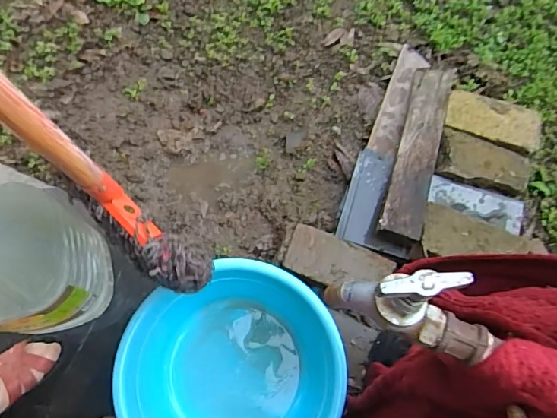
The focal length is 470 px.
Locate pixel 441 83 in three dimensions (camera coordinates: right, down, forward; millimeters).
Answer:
(434, -334, 1243)

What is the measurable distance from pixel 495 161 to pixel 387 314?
3.362 ft

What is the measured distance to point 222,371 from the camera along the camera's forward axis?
1.035 meters

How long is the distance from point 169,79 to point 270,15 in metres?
0.366

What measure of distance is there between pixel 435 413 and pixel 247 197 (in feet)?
2.427

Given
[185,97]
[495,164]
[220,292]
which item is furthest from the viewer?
[185,97]

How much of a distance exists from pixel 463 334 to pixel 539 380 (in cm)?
5.3

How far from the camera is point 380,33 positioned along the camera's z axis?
4.522 ft

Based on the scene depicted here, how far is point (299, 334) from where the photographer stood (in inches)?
38.22

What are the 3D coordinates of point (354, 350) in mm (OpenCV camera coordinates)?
(170, 318, 1046)

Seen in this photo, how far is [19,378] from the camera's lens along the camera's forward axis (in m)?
0.972

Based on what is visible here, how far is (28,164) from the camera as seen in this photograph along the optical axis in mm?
1195

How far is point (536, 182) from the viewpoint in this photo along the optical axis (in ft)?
4.182

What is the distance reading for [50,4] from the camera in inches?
54.70

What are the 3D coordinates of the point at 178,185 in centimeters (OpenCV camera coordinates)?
(-25.8, -6.2, 120.8)

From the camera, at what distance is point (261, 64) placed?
1.341 metres

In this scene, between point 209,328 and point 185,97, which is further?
point 185,97

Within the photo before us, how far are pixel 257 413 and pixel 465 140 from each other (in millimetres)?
824

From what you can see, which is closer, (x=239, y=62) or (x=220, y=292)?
(x=220, y=292)

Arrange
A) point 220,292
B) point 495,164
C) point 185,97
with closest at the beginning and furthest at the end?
point 220,292
point 495,164
point 185,97

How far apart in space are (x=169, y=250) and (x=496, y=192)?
0.916 m

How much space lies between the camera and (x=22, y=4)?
4.518 ft

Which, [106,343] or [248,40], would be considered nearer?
[106,343]
